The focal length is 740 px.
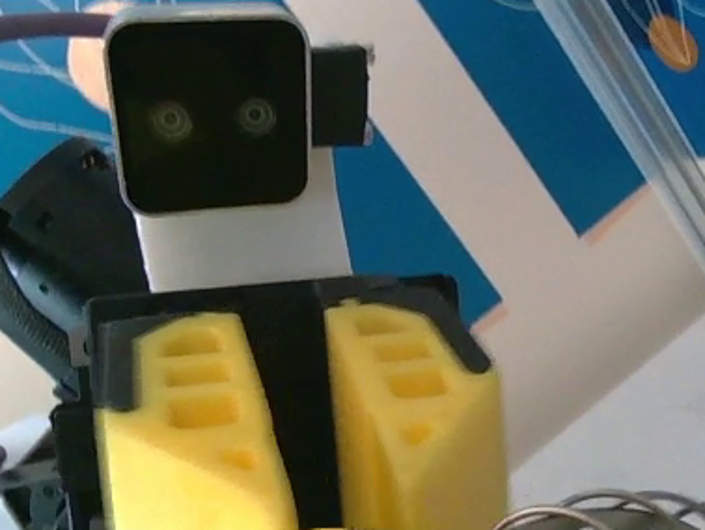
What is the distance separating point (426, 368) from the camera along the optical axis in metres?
0.13

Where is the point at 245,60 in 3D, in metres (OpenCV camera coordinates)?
(-0.023, -0.044, 0.159)

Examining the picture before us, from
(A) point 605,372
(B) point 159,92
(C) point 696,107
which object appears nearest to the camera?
(B) point 159,92

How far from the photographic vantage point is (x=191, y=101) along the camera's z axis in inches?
6.31

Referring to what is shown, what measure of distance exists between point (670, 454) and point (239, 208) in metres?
0.58

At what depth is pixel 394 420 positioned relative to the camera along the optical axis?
0.11m

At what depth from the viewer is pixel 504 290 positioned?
0.80 meters

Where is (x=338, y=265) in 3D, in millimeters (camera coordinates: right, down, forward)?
(-3, 0, 178)

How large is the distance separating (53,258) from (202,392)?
0.430 feet

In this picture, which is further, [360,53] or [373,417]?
[360,53]

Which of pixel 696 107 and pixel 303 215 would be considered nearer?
pixel 303 215

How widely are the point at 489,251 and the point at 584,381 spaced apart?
0.640 feet

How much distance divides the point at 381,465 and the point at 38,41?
687 millimetres

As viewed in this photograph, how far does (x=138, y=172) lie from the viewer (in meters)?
0.16

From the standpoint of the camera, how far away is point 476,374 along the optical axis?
0.13 meters

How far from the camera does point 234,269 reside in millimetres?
173

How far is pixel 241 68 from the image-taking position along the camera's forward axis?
0.16 metres

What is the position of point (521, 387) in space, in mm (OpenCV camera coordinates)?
(190, 138, 822)

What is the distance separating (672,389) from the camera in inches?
27.76

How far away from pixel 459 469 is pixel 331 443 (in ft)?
0.21

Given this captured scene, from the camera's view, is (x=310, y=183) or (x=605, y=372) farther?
(x=605, y=372)

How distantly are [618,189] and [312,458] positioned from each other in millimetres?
719

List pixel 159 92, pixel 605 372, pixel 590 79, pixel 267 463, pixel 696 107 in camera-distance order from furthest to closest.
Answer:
pixel 605 372 > pixel 590 79 > pixel 696 107 > pixel 159 92 > pixel 267 463
